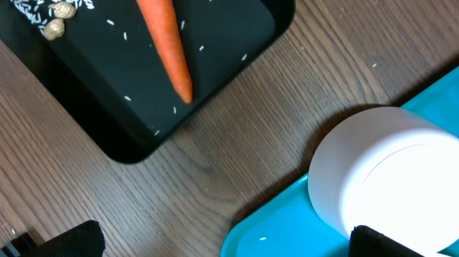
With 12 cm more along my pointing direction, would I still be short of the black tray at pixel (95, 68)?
yes

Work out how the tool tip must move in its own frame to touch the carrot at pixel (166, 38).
4.8 cm left, 5.7 cm up, 15.3 cm forward

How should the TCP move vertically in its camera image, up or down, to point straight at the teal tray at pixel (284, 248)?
down

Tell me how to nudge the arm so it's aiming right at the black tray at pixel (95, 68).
12.0 cm left, 3.1 cm up

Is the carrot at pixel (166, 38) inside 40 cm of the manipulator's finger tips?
yes

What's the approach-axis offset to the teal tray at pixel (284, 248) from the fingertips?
10.6 cm

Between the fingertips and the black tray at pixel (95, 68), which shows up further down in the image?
the fingertips

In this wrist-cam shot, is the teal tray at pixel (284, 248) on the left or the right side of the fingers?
right

